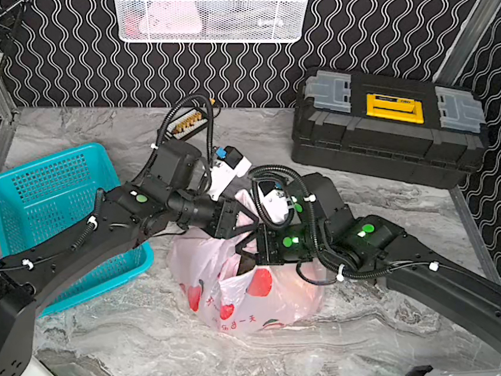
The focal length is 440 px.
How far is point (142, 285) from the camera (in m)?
0.911
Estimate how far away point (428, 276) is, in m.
0.519
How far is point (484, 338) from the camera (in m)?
0.532
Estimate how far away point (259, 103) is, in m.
1.264
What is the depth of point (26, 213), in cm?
102.1
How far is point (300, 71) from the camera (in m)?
1.176
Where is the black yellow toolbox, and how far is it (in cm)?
(444, 126), 95.5 cm
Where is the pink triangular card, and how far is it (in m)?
(160, 16), 0.889 m
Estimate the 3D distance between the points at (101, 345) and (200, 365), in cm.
19.4
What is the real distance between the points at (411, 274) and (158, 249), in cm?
55.6
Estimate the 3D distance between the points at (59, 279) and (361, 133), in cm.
73.3
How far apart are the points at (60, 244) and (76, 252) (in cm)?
2.2
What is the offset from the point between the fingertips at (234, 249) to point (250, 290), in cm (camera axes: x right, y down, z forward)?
3.0, 7.4, 0.0
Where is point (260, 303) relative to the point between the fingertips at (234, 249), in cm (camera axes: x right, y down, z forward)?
4.6, 9.7, -0.2
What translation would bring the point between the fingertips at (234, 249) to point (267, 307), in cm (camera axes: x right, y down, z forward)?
5.6, 9.8, -1.8
